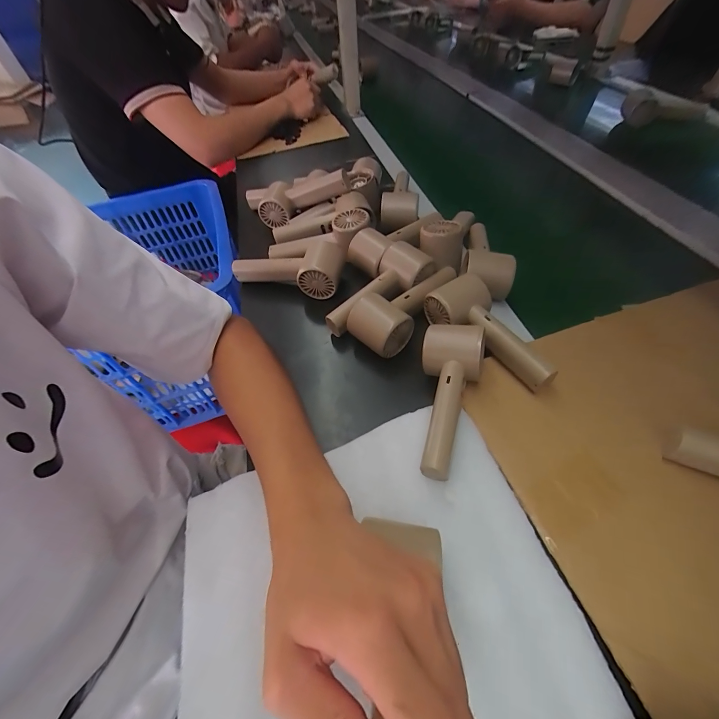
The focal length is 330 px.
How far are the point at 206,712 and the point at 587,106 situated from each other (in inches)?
63.37

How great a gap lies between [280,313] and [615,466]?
42.6 cm

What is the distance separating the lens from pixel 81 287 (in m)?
0.21

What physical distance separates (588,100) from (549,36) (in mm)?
695

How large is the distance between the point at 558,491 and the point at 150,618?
1.265 ft

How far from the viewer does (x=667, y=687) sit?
20.8 centimetres

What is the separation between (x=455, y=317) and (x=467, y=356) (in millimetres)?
64

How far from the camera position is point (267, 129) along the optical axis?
82.1cm

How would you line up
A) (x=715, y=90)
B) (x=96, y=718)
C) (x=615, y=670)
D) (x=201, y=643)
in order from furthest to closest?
(x=715, y=90), (x=96, y=718), (x=201, y=643), (x=615, y=670)

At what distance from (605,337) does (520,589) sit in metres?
0.27

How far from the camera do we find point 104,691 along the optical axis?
285 mm

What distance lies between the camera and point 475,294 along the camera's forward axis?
370 mm

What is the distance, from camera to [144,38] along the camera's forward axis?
705mm

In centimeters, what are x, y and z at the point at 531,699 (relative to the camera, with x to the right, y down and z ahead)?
(10.7, 21.1, 20.7)

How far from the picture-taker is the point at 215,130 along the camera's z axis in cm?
74.2

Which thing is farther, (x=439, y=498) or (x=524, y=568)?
(x=439, y=498)

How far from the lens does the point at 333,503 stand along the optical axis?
214 millimetres

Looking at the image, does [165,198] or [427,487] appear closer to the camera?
[427,487]

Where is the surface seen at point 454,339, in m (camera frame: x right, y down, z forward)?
(0.096, -0.020, 0.339)

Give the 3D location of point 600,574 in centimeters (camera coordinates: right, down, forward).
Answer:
(17.7, 15.8, 24.6)

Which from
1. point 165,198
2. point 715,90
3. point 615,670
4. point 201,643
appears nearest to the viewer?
point 615,670

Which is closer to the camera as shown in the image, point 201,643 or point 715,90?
point 201,643

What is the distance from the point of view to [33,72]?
0.65m
